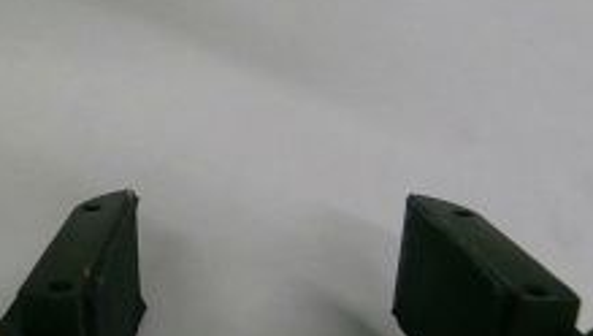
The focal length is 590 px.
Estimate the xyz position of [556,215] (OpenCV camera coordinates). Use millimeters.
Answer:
(60, 11, 146)

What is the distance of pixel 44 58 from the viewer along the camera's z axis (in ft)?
0.43

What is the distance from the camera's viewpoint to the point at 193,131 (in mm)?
131

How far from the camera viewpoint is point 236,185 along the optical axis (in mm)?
125

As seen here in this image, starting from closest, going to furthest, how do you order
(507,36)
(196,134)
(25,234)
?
1. (25,234)
2. (196,134)
3. (507,36)

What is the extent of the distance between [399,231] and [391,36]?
63mm

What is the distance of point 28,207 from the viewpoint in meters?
0.11

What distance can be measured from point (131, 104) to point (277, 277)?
0.05 m

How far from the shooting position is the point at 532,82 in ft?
0.57

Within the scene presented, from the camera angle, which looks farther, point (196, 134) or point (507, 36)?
point (507, 36)

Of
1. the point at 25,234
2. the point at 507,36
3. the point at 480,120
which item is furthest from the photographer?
the point at 507,36

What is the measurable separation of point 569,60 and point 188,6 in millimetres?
111

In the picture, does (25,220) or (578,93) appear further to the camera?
(578,93)

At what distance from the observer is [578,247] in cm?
14.1

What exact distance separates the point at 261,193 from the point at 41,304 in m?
0.07

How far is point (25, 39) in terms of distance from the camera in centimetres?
13.4

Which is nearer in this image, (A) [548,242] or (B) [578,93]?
(A) [548,242]

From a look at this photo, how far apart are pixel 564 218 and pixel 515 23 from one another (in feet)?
0.23

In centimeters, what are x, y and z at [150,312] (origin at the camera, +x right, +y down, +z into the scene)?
(-2.7, 2.6, 10.3)

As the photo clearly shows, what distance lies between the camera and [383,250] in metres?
0.12

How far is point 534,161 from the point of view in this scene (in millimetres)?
155

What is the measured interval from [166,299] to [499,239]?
57 mm

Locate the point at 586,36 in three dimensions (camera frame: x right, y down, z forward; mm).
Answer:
(86, -39, 194)
